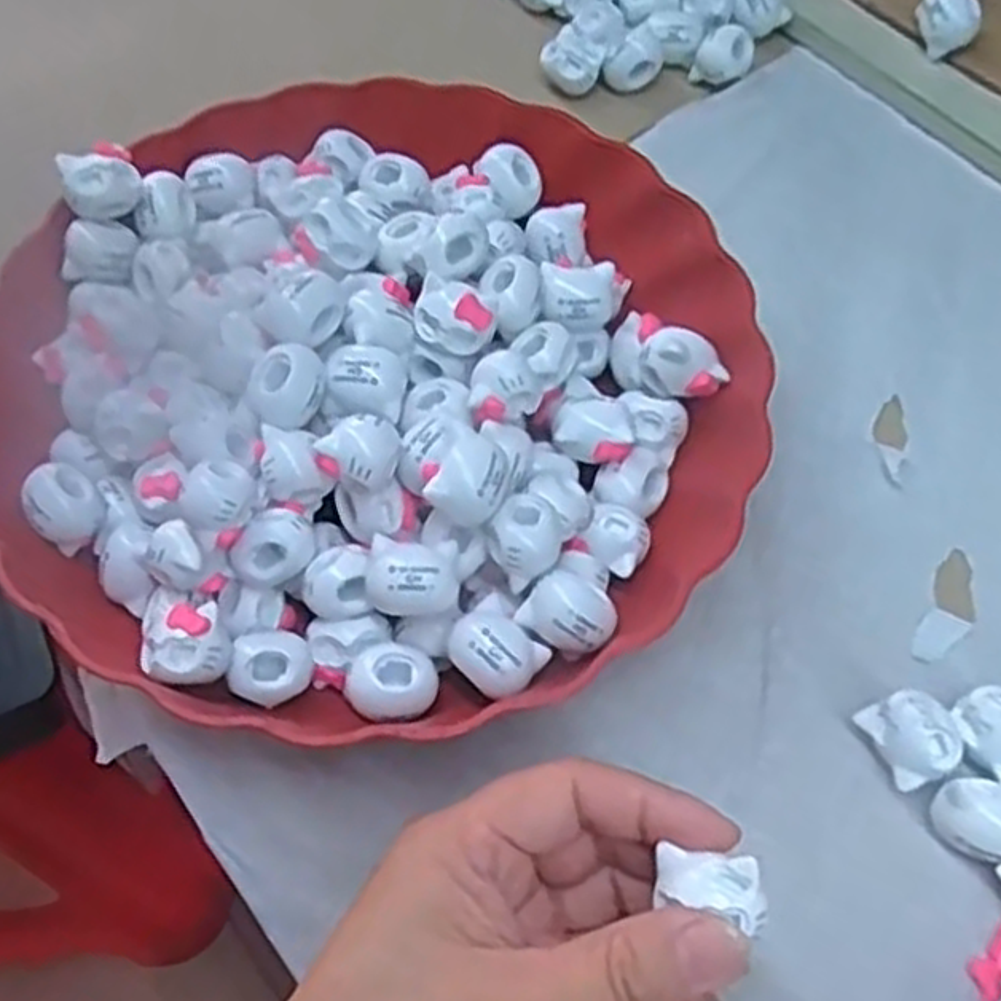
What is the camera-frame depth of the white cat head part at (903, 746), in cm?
31.1
